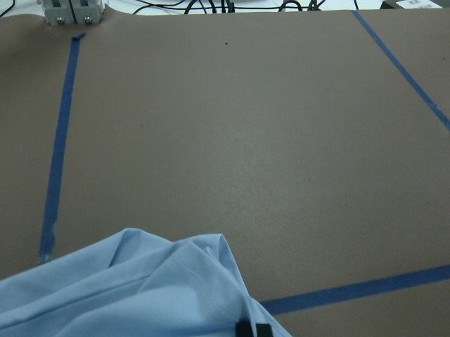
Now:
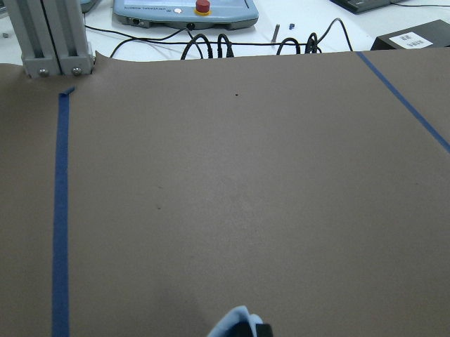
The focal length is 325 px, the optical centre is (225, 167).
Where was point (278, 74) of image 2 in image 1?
[270, 27]
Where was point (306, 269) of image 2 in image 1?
[263, 178]
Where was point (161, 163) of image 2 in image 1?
[151, 94]
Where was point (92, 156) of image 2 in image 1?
[94, 86]
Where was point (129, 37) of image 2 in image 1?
[147, 4]
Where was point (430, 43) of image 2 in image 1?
[439, 6]
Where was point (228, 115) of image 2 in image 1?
[217, 60]
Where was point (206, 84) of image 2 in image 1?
[201, 34]
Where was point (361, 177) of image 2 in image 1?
[330, 113]
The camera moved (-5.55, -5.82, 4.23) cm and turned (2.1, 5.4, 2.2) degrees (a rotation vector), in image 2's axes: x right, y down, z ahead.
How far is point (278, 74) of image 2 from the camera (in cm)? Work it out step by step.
Match in image 1: (270, 27)
Lens distortion: small
Without the rotation = (270, 27) rotated by (-2.1, -5.4, -2.2) degrees = (234, 41)
Shift in x = 234 - 278 = -44 px
Pixels from centre = 234 - 225 = 9 px
Depth = (focal length * move right - pixels from centre * move ahead) / shift = (325 * (-5.55) - 9 * 4.23) / (-44) = (-1803.75 - 38.07) / (-44) = -1841.82 / (-44) = 41.9 cm
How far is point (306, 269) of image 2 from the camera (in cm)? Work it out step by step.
Match in image 1: (263, 178)
Lens distortion: small
Without the rotation = (263, 178) rotated by (-2.1, -5.4, -2.2) degrees = (233, 189)
Shift in y = 189 - 269 = -80 px
Pixels from centre = 189 - 167 = 22 px
Depth = (focal length * move down - pixels from centre * move ahead) / shift = (325 * (-5.82) - 22 * 4.23) / (-80) = (-1891.5 - 93.06) / (-80) = -1984.56 / (-80) = 24.8 cm
